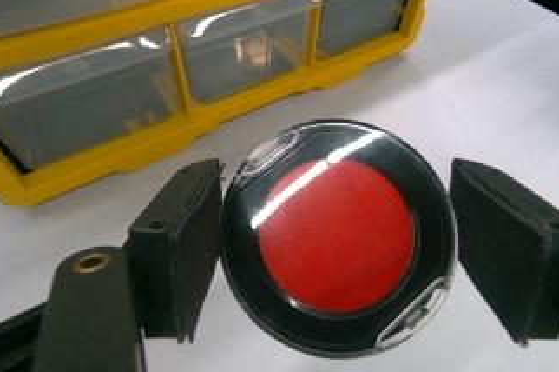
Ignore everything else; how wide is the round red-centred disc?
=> Approximately 3.4 cm.
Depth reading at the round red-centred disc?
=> Approximately 8.3 cm.
